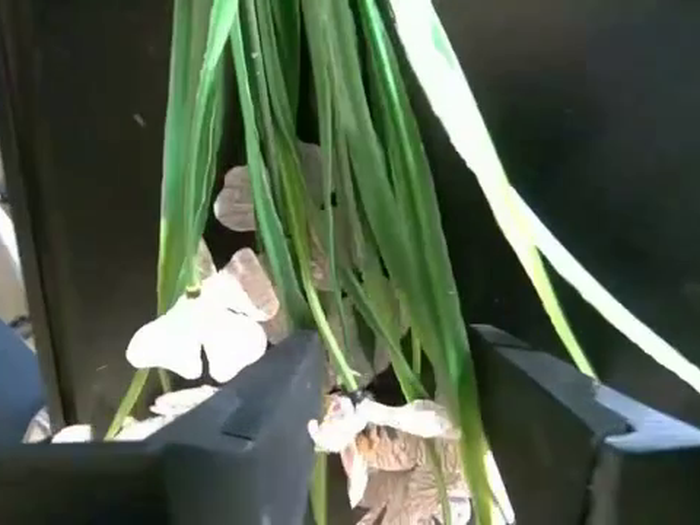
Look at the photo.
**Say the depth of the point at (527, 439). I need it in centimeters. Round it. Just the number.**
8

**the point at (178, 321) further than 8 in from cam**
no

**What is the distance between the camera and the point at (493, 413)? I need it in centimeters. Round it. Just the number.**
9

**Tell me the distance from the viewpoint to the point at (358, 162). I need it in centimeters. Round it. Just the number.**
10

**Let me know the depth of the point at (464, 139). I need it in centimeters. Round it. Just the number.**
9

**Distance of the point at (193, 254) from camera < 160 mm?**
yes

